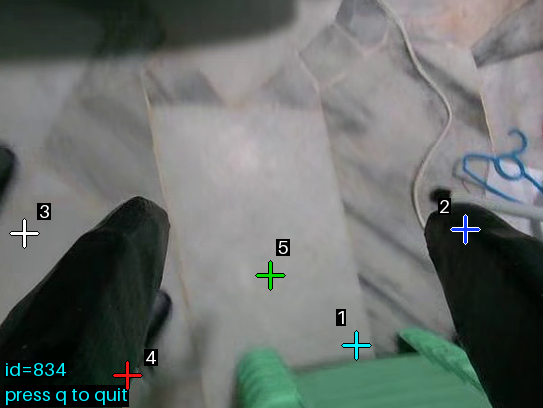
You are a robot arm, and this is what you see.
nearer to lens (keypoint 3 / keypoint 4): keypoint 4
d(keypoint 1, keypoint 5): 191mm
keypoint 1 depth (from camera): 690mm
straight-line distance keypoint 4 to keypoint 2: 73mm
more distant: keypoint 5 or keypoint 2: keypoint 5
